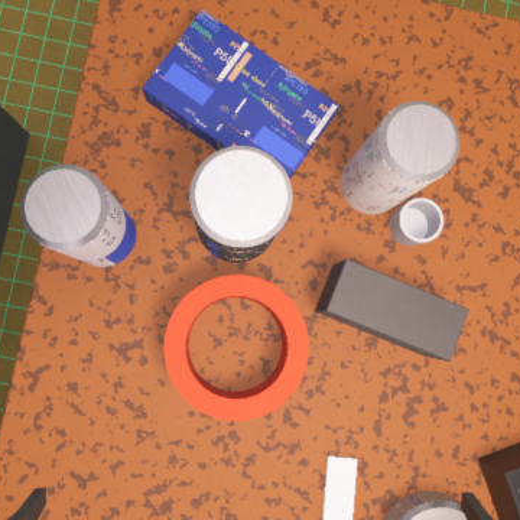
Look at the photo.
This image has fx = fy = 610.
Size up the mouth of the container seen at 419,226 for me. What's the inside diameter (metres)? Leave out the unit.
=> 0.031
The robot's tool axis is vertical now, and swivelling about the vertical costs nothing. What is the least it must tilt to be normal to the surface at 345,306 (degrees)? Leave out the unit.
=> 0
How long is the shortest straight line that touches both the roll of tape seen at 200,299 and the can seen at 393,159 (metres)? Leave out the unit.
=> 0.096
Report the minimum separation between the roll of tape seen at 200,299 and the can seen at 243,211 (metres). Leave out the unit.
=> 0.013
